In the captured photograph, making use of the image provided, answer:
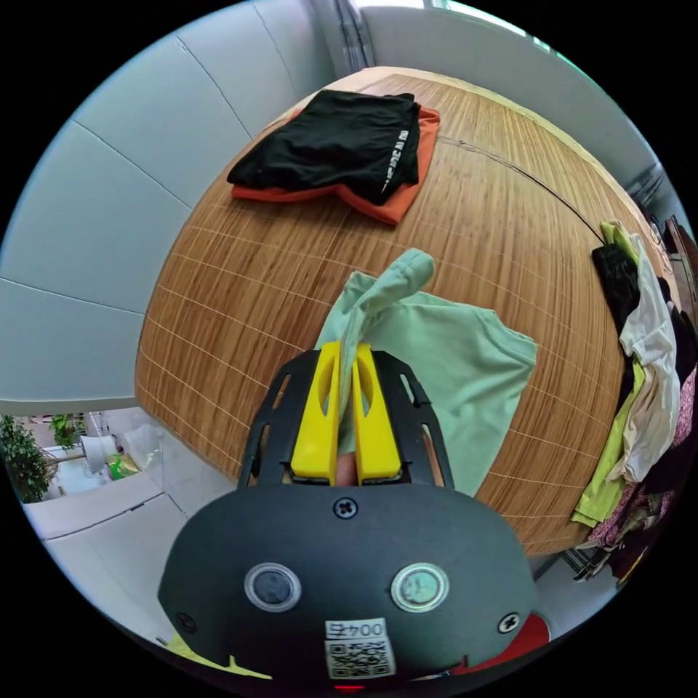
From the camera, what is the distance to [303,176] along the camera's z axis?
0.827 feet

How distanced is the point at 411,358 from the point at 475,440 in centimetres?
14.6

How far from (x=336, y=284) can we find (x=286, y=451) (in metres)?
0.26

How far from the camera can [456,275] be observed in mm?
263

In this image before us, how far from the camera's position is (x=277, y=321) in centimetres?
28.7

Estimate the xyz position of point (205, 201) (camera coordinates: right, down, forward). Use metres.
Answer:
(-0.345, -0.367, 0.321)

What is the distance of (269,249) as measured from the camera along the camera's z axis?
11.68 inches

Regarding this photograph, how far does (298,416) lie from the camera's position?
0.08 metres

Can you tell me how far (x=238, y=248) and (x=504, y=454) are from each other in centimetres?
55.2

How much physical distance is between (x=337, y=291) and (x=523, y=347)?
284mm

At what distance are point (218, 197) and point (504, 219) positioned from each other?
0.59 metres

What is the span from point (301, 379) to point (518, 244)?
404 mm

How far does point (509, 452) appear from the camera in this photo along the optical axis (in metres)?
0.23

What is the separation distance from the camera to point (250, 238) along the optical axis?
0.990 feet

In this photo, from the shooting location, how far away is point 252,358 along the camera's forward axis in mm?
288

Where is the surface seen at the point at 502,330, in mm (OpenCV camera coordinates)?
(212, -37, 238)

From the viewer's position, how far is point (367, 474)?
6.0cm

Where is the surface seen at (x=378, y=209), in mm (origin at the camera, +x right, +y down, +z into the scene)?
(41, -226, 263)
